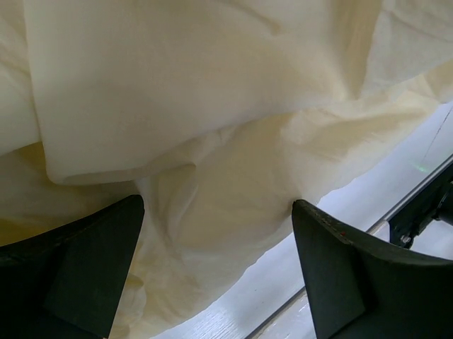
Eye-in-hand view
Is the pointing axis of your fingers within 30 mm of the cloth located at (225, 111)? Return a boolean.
False

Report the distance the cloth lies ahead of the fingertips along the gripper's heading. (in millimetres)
18 mm

